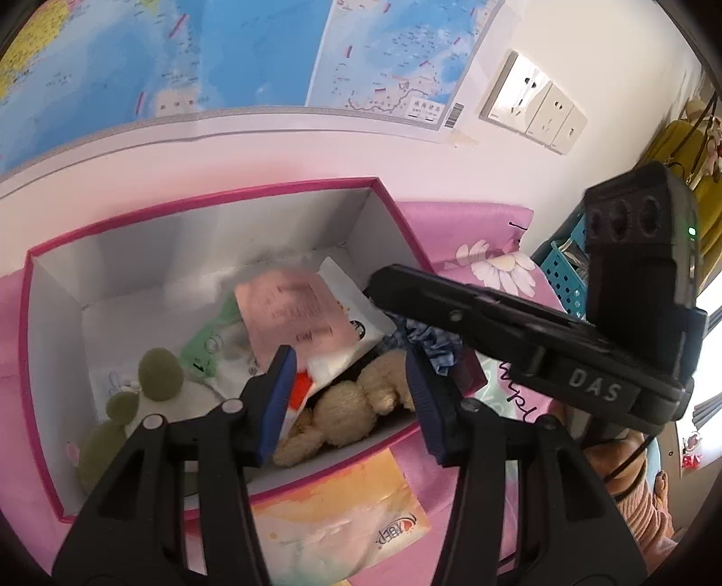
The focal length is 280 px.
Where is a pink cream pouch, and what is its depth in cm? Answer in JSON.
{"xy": [293, 316], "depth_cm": 18.3}
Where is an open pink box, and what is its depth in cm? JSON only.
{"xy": [202, 199], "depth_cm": 15.5}
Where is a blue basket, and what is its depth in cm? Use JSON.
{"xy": [564, 275], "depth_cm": 64.1}
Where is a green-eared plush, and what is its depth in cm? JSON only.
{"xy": [153, 374], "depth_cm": 11.4}
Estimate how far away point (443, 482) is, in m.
0.191
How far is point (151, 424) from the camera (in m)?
0.059
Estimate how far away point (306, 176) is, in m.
0.225
